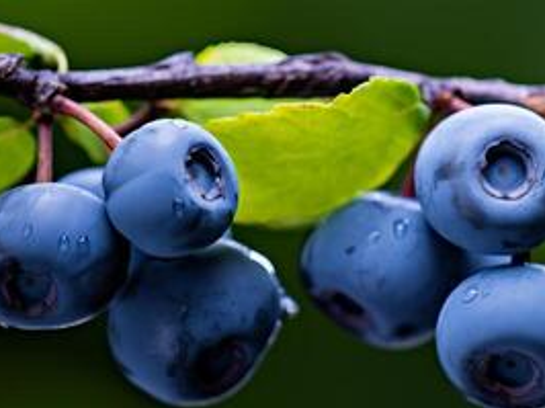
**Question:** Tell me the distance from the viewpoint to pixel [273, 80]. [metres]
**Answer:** 0.179 metres

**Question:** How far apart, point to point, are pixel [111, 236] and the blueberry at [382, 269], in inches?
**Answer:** 0.9 inches

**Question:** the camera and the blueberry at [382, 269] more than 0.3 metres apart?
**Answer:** nope

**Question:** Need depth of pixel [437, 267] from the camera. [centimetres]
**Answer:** 17.5 centimetres

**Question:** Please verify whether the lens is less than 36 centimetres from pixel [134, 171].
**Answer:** yep

